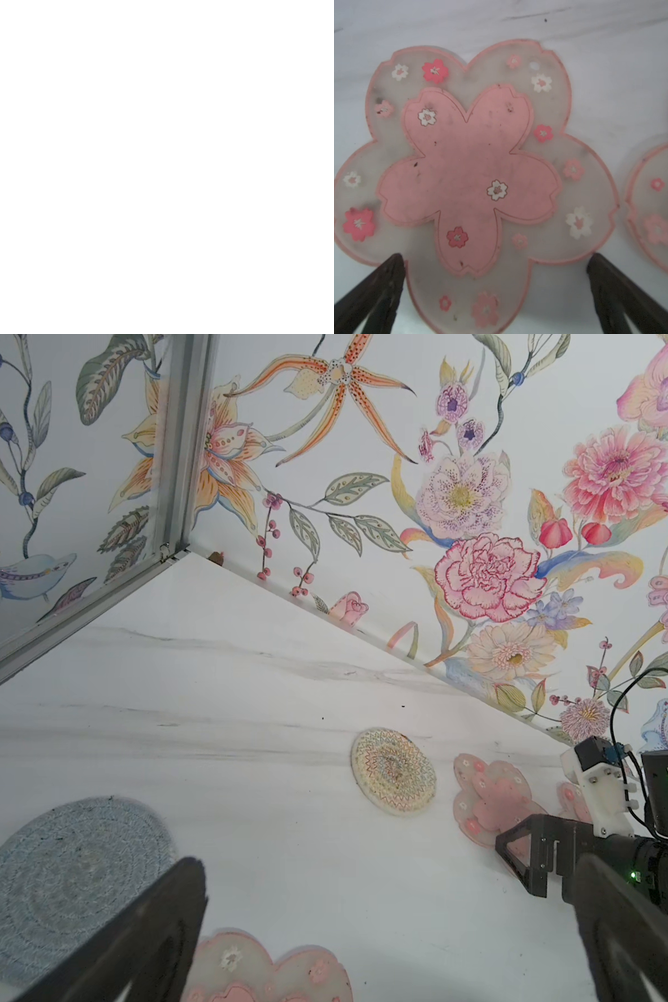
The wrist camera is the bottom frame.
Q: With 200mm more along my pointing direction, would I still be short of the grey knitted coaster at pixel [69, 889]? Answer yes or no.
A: No
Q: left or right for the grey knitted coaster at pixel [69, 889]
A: Left
